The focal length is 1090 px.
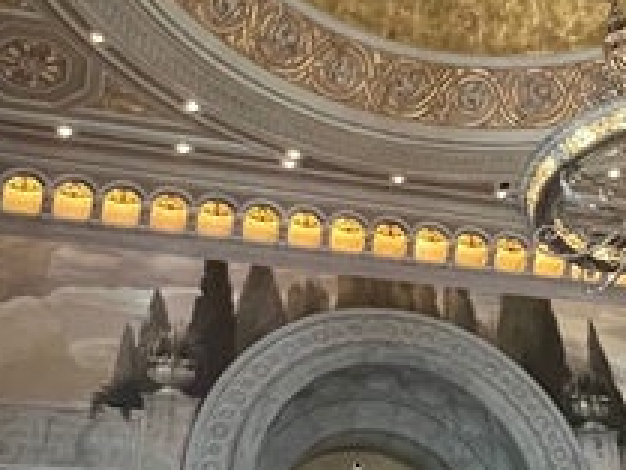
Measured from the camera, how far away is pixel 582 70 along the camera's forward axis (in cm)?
1012

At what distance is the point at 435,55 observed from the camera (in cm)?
1010

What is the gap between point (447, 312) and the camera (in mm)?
9775

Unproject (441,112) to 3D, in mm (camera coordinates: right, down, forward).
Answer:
(1236, -1164, 10242)

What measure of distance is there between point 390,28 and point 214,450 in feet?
13.6

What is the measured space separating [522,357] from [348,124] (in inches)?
104

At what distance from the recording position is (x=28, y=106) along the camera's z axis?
9352 millimetres

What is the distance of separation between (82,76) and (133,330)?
7.00 feet

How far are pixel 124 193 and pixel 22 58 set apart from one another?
1.40 meters

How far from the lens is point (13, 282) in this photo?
29.6 feet

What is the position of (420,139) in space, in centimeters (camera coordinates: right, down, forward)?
(102, -89, 1009)

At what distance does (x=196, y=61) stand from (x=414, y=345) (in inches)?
120

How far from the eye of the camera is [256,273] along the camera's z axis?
9.58 meters

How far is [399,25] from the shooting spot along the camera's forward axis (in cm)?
1002

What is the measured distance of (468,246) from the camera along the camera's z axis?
10.3 m

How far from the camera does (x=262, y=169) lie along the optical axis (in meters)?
9.97

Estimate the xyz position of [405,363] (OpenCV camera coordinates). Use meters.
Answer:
(0.83, 1.13, 9.47)

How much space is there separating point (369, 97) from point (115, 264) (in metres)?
2.74
